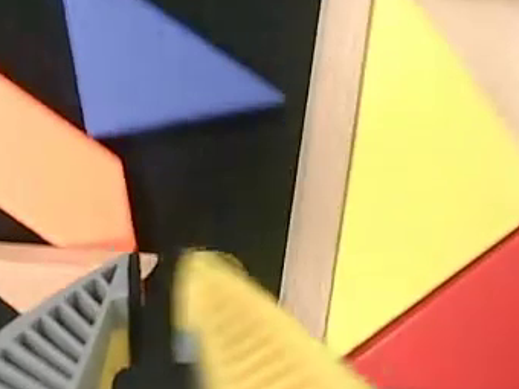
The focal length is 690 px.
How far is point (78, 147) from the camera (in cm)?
15.9
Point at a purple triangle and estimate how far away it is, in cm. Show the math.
Pixel: (148, 75)
Edge pixels: (90, 135), (170, 17)
Apparent span = √((170 - 90)² + (135 - 17)²) = 143 px
True span ≈ 3.3 cm
Depth = focal length × true span / apparent span = 690 × 3.3 / 143 = 15.9 cm
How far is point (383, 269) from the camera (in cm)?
16.1
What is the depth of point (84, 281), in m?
0.119
